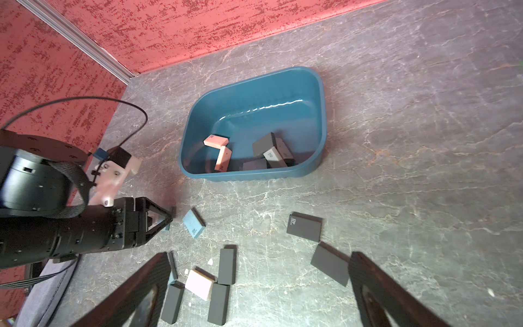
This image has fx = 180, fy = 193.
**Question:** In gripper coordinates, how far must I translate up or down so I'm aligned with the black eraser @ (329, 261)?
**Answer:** 11.9 cm down.

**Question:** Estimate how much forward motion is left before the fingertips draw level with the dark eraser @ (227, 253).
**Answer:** 12.9 cm.

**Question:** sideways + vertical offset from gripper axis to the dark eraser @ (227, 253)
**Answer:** 4.8 cm left; 15.8 cm down.

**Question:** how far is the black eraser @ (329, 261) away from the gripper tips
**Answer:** 17.3 cm.

